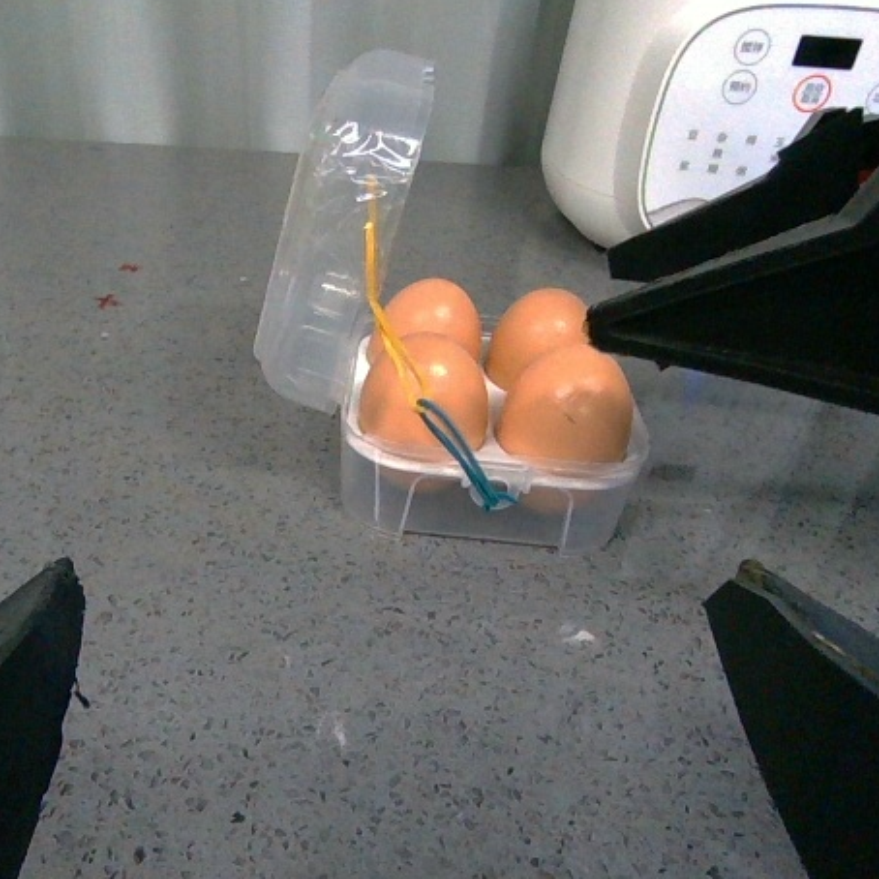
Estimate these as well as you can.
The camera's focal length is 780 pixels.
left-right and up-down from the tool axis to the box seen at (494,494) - 4 centimeters to the right; 7 centimeters down
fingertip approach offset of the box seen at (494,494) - 12 centimeters
